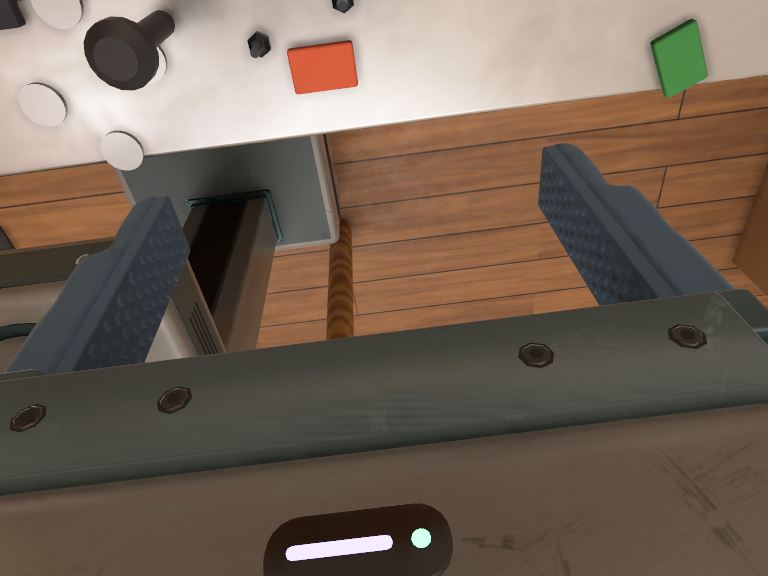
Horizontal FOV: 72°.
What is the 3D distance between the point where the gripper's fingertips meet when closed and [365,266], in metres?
1.405

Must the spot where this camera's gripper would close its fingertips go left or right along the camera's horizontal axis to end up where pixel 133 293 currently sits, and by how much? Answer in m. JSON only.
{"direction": "left", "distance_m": 0.052}

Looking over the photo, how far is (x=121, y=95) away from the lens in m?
0.373

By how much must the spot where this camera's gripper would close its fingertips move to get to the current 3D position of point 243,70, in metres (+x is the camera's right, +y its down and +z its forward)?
(-0.091, -0.125, 0.206)

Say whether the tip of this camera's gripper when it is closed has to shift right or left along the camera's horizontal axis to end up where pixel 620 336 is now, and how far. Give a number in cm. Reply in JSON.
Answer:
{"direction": "right", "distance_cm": 4.1}

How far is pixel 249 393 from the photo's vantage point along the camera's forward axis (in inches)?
2.85

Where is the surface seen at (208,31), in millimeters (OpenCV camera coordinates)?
(-117, -171, 351)

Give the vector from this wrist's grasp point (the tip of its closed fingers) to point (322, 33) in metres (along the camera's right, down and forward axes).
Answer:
(-0.034, -0.145, 0.194)

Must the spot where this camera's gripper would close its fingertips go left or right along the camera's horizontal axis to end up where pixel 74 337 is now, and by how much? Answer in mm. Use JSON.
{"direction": "left", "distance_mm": 56}

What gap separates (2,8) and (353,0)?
0.717 feet

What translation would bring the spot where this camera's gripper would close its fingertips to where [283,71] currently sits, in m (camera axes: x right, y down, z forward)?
(-0.063, -0.125, 0.208)

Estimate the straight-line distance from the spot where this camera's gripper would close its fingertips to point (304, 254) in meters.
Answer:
1.385

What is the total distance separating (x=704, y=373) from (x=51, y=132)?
17.54 inches

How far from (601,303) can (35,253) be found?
20.64 inches

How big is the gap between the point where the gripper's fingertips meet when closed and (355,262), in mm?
1396

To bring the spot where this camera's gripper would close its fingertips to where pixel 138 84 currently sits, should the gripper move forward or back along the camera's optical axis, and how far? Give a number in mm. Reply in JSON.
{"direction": "forward", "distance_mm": 126}

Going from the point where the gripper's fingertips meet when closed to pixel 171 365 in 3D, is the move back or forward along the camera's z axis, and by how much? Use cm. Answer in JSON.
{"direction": "back", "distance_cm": 8.3}

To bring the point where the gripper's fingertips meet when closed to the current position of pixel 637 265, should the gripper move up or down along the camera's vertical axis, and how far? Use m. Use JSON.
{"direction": "down", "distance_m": 0.023}

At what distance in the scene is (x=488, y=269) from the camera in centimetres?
159.9

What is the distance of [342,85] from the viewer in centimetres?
37.0
